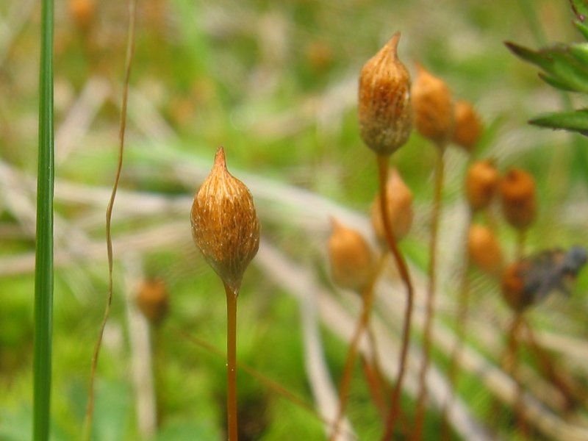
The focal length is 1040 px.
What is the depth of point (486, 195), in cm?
6.9
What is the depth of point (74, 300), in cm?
8.9
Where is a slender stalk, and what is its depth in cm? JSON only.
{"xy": [259, 378], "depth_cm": 6.2}
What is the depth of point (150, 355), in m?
0.079
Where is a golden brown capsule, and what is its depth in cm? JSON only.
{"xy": [226, 223], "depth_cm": 4.9}
